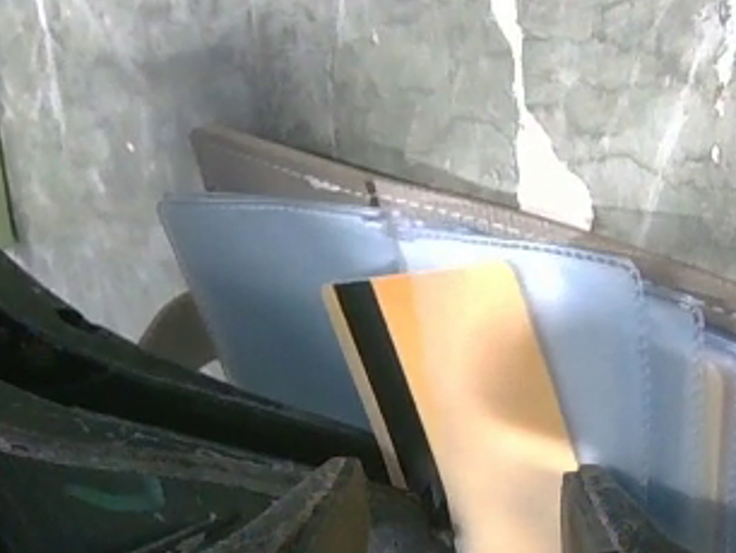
> Give the depth of pixel [140, 263] relative to the camera. I need it in metres.
0.293
> Give the depth of pixel [140, 97] relative to the camera. I need it in metres.
0.249
> Give the depth of pixel [578, 143] relative to the camera. I need it in metres.
0.133
> Give the depth of pixel [51, 138] relative to the camera. I need it in metres.
0.314
> Give the depth of pixel [638, 183] relative to the camera. I need it in metres.
0.127
> Give the depth of pixel [455, 78] relative to the camera. I need it in metres.
0.150
